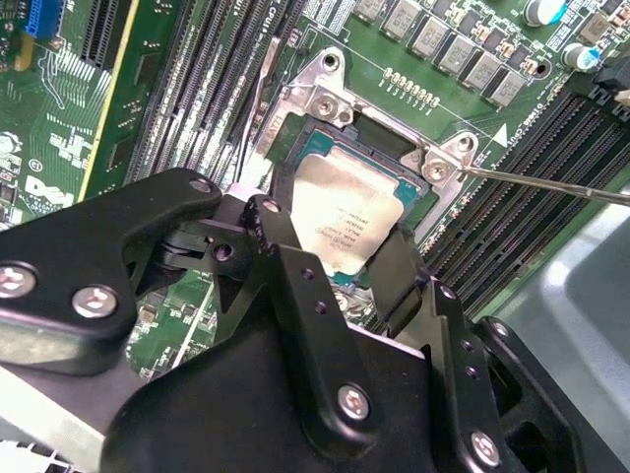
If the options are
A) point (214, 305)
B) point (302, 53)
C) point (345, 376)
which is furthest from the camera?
point (214, 305)

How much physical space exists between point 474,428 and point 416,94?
106 mm

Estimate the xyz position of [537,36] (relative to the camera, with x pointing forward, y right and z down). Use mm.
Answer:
(124, 73, -64)

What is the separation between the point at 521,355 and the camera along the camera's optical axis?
0.344 ft

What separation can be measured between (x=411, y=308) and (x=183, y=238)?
0.07 m

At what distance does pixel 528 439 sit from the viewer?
0.09 m

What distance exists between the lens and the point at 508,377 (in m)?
0.10

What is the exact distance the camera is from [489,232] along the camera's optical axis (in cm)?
15.7

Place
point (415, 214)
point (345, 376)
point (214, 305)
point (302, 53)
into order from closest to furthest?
point (345, 376) < point (302, 53) < point (415, 214) < point (214, 305)

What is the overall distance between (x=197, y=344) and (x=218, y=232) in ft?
0.39

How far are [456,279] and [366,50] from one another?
0.10m

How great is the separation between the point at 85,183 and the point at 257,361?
3.41 inches

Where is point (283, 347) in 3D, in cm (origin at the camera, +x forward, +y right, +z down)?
(7.4, -0.6, 2.1)

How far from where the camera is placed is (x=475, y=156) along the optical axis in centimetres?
14.5

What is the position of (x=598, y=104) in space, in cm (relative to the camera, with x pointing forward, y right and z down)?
(12.9, 9.6, -4.3)

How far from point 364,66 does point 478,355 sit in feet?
0.32

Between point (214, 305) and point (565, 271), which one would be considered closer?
point (565, 271)

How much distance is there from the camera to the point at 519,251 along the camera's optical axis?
0.16 metres

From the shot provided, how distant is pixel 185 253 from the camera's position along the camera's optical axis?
102 millimetres

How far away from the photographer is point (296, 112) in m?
0.14

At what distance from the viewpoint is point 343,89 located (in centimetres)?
13.2

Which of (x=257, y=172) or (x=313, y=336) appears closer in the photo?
(x=313, y=336)

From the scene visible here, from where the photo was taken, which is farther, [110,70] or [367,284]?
[367,284]
